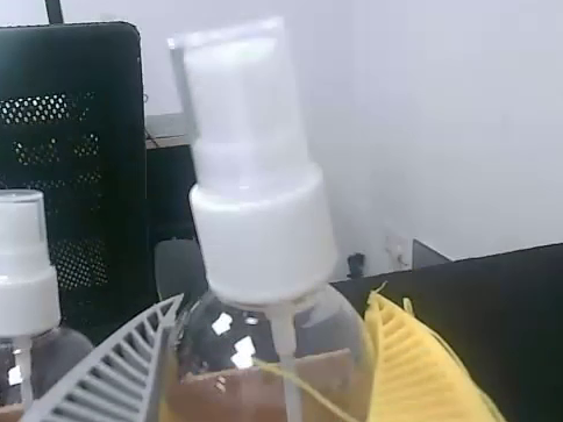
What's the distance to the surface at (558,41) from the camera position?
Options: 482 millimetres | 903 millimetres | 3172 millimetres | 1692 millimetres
903 millimetres
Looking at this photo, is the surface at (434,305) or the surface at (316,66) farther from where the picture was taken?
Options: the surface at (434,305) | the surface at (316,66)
the surface at (316,66)
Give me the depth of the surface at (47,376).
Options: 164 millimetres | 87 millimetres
164 millimetres
